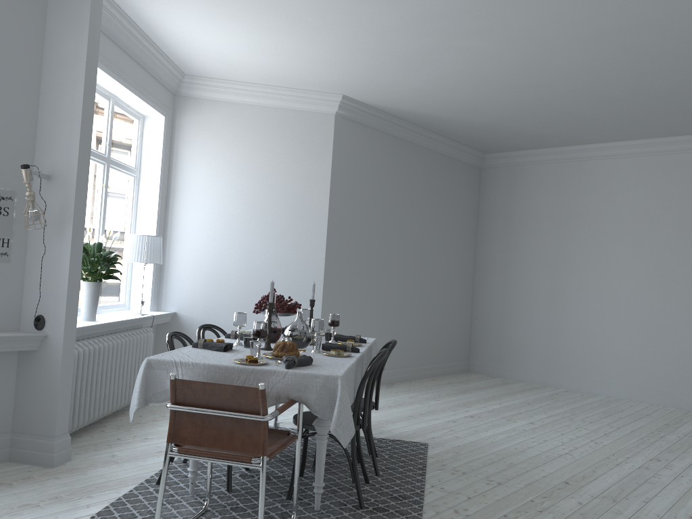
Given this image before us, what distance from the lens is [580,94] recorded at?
6.10 metres

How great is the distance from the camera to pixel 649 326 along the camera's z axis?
7.61 metres

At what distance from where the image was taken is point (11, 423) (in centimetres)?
388

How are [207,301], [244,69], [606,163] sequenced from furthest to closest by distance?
[606,163] > [207,301] > [244,69]

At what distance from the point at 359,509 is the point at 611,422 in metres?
3.96

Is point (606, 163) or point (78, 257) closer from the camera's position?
point (78, 257)

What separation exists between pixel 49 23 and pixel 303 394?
2985mm

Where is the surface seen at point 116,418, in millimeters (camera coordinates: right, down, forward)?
(-1948, 1351, 5088)

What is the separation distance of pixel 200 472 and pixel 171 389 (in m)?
1.36

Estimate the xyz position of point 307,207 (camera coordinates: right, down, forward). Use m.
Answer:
(-0.43, -0.58, 6.70)

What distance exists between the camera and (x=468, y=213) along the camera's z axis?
9105 millimetres

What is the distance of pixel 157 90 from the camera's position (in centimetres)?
598

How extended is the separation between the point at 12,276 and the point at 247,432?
2.15m

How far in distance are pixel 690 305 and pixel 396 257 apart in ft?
11.9

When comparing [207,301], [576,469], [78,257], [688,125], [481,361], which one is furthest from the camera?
[481,361]

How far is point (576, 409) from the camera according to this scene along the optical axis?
6.83 meters

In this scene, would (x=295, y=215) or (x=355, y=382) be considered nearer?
(x=355, y=382)

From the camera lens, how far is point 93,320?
4.85 metres

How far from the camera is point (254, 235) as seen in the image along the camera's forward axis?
6.58 meters

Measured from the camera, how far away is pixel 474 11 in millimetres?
4420

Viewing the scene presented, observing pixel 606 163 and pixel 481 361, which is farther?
pixel 481 361

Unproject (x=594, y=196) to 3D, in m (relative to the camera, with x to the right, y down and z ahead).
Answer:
(3.38, -0.86, 8.17)

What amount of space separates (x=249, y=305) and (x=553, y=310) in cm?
440
